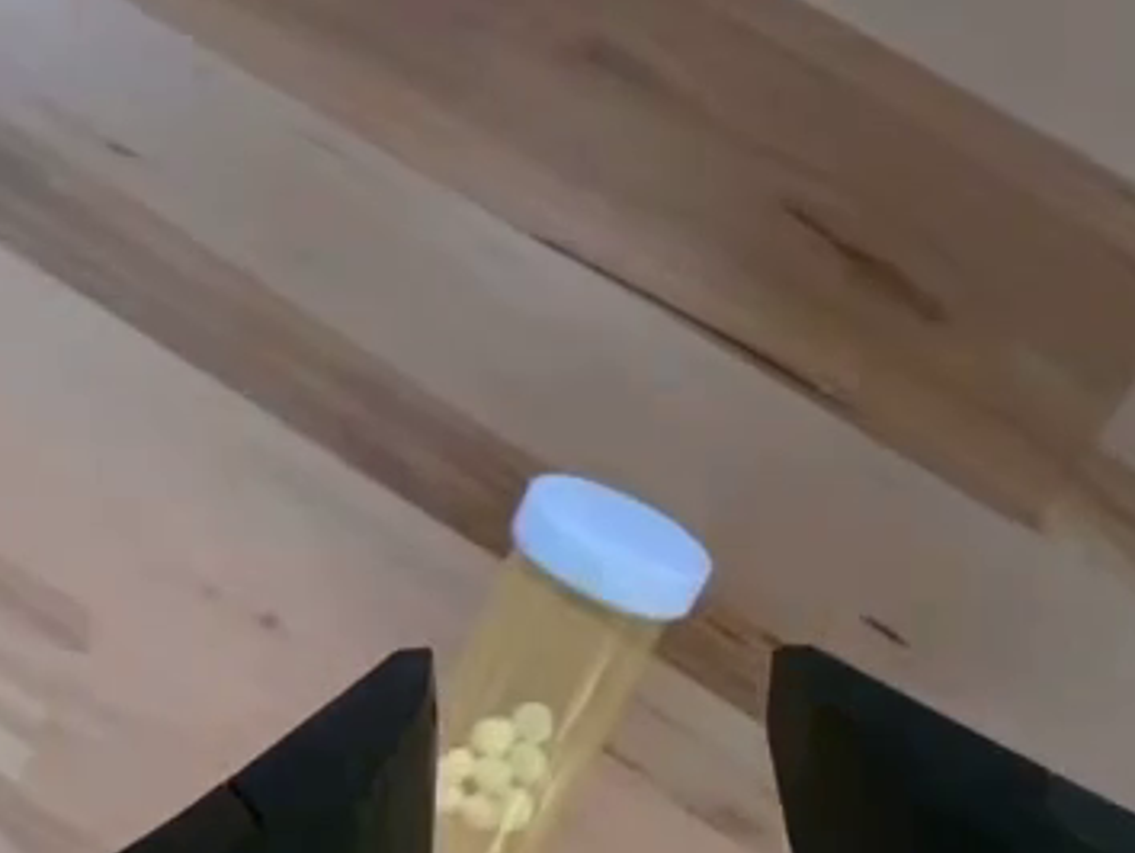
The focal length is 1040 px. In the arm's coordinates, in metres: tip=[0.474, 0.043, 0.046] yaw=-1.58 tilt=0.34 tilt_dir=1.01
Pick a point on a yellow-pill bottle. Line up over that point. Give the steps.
Yellow-pill bottle: at (604, 572)
Where the gripper would land: (673, 600)
Error right in the picture ≈ -0.010 m
Error up in the picture ≈ 0.004 m
Picture right, in the arm's axes = (cos(yaw), sin(yaw)) = (cos(-1.58), sin(-1.58)) = (-0.009, -1.000)
Picture up, in the arm's axes = (-sin(yaw), cos(yaw)) = (1.000, -0.009)
Move = error right × picture right + error up × picture up = -0.010 × (-0.009, -1.000) + 0.004 × (1.000, -0.009) = (0.004, 0.010) m
Goal = tip + move = (0.474, 0.043) + (0.004, 0.010) = (0.478, 0.053) m
Length of the move = √(0.004² + 0.010²) = 0.011 m
Lined up already (within 0.02 m)? 0.011 < 0.02, so yes
